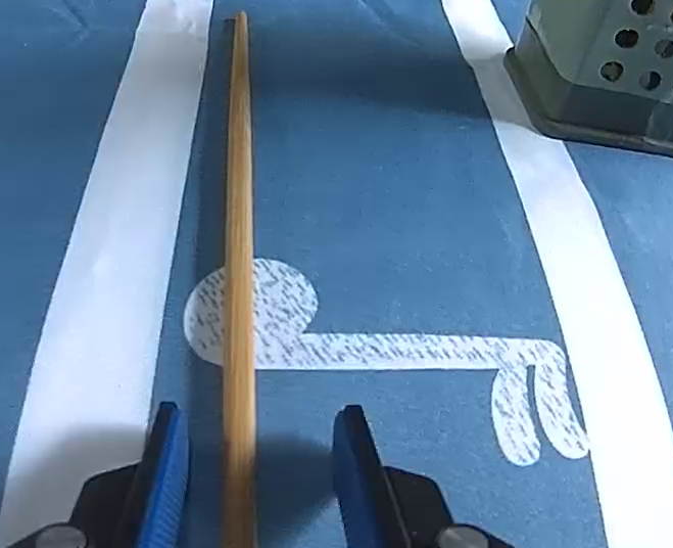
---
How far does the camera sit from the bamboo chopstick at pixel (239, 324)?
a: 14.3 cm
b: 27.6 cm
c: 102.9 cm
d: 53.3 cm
a
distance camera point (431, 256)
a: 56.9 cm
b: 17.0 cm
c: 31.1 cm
b
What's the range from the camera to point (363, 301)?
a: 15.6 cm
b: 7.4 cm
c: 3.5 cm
a
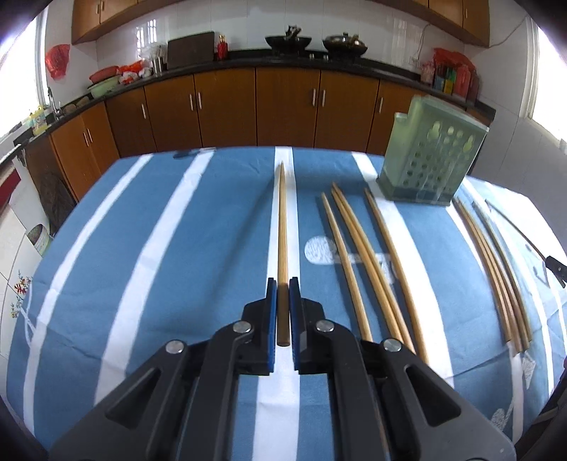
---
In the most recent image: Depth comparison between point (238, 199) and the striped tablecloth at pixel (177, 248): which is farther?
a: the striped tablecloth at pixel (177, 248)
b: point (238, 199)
b
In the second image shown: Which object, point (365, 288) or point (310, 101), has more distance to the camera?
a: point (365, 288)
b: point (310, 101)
b
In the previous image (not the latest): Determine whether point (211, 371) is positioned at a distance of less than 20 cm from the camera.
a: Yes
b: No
a
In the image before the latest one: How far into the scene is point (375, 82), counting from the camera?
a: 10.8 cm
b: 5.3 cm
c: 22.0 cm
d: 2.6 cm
c
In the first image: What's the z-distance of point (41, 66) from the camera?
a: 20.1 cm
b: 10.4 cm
a
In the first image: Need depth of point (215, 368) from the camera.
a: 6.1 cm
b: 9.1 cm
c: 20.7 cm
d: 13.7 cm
d
